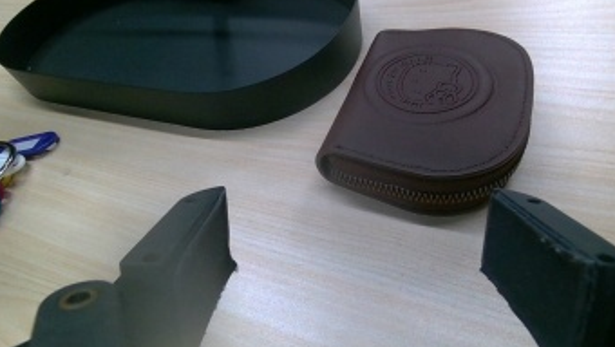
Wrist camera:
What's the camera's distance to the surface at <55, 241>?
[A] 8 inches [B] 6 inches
[A] 8 inches

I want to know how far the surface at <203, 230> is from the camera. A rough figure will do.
3 inches

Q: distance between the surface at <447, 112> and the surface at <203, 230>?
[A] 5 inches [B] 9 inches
[A] 5 inches

